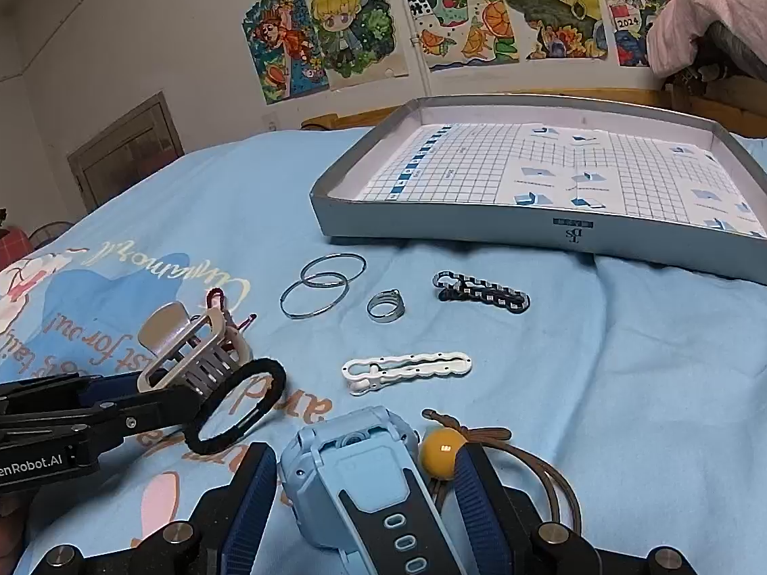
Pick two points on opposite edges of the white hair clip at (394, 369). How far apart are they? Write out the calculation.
Physical size ≈ 5.5 cm
Edge pixels: (345, 379), (469, 356)
Size in pixels = sqrt((469 - 345)^2 + (379 - 356)^2) = 126 px
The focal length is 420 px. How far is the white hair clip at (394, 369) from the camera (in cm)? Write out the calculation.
Depth = focal length * physical size / size in pixels = 420 * 5.5 / 126 = 18.3 cm
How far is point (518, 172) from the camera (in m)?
0.30
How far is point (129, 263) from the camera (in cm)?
32.0
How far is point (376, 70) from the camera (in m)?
1.03
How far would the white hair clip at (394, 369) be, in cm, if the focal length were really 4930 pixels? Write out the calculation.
Depth = focal length * physical size / size in pixels = 4930 * 5.5 / 126 = 215.2 cm
